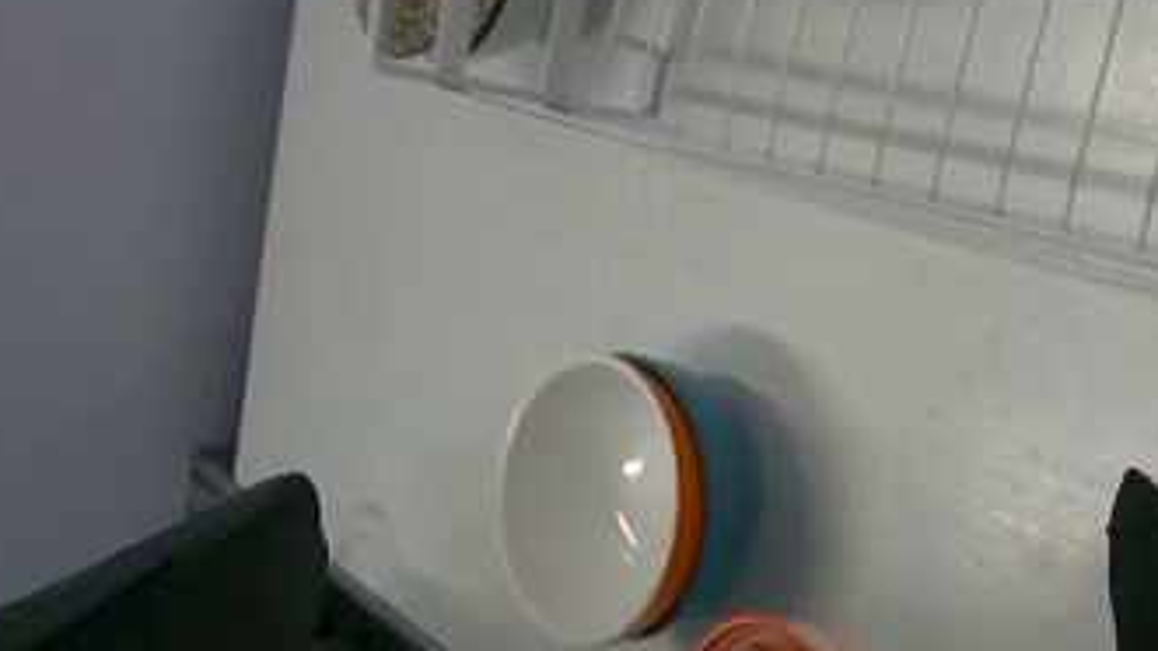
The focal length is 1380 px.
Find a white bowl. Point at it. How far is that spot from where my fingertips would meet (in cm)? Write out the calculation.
Where the fingertips would meet: at (709, 506), depth ~ 14.9 cm
White bowl: at (585, 481), depth ~ 59.6 cm
Forward = object depth - fingertip depth = 59.6 - 14.9 = 44.7 cm
Right of the fingertips ~ -7.0 cm
Down from the fingertips ~ 4.5 cm
Distance = sqrt(forward**2 + right**2 + down**2) = sqrt(44.7**2 + (-7.0)**2 + 4.5**2) = 45.5 cm
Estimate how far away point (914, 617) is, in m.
0.503
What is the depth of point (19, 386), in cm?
89.5
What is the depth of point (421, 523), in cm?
76.0
